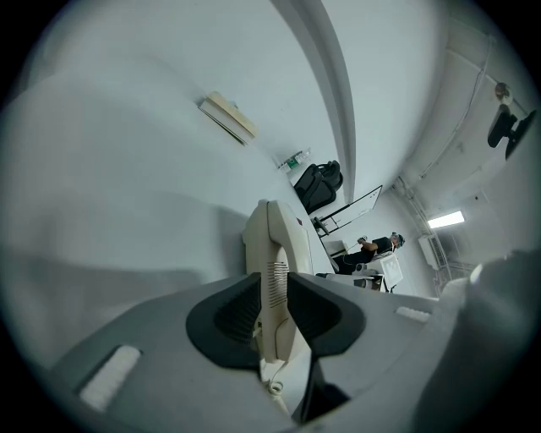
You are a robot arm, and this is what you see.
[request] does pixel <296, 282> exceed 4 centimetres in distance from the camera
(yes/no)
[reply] Yes
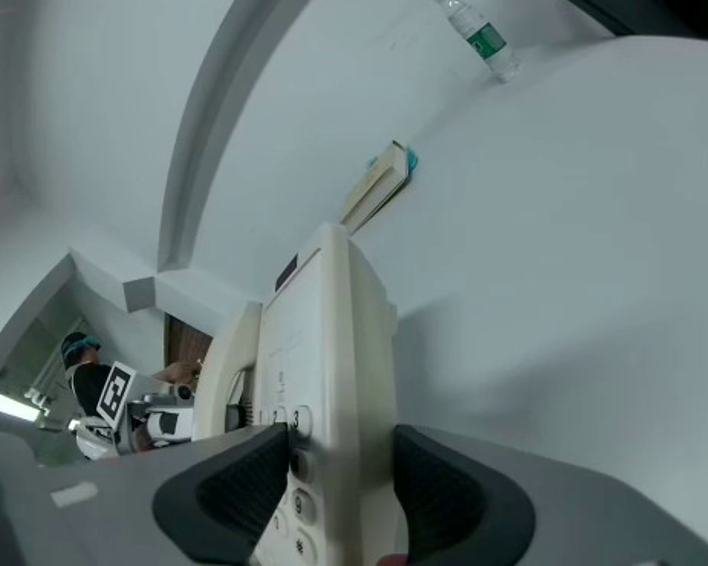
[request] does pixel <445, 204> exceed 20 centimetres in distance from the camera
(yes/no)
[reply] Yes
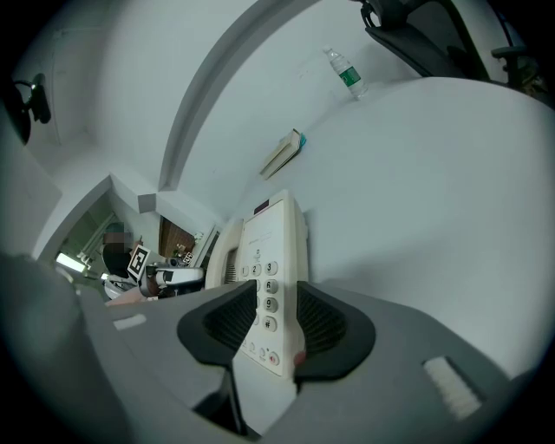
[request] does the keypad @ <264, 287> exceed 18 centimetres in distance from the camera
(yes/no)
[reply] No
